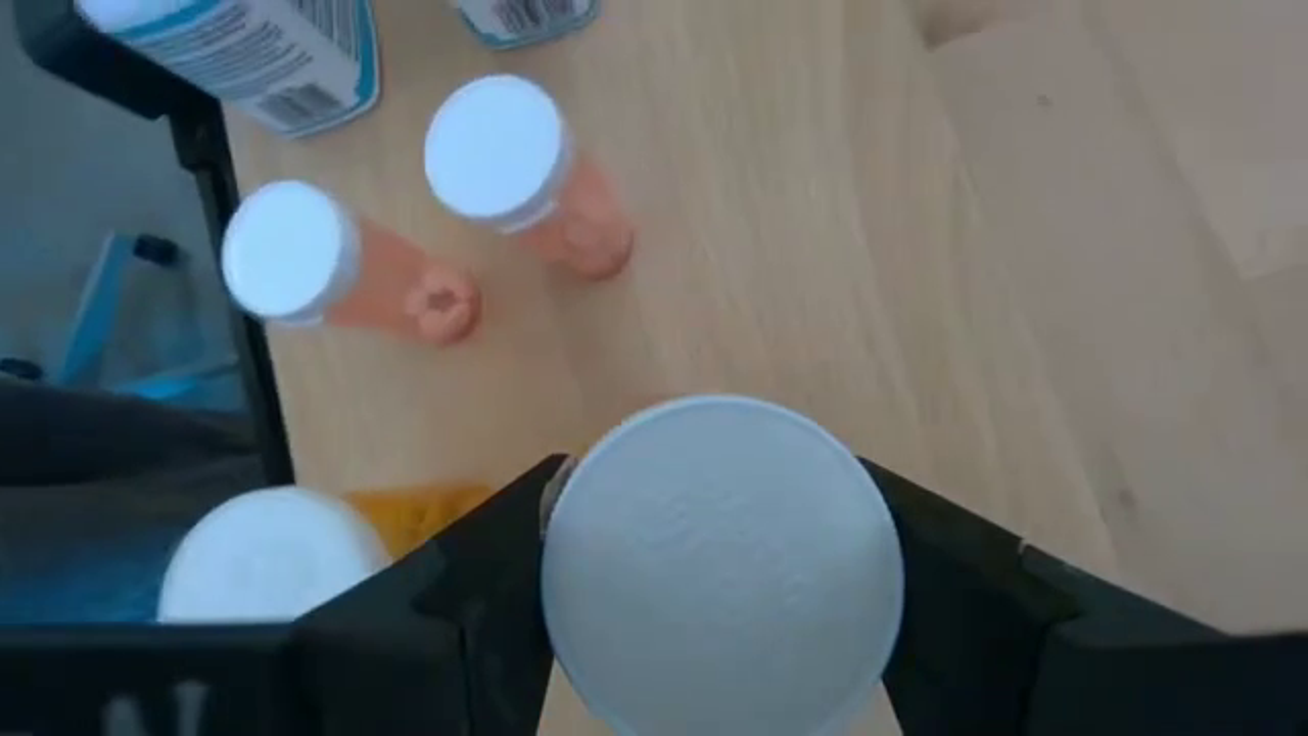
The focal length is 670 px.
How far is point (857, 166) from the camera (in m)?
0.164
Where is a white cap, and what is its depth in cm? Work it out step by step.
Location: (283, 548)
Opposite edges: (158, 611), (357, 511)
Size in pixels = √((357 - 158)² + (611 - 511)²) = 223 px
Real size ≈ 4.1 cm
Distance = focal length · real size / size in pixels = 670 · 4.1 / 223 = 12.3 cm
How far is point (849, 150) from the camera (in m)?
0.165
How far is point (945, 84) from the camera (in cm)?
20.4
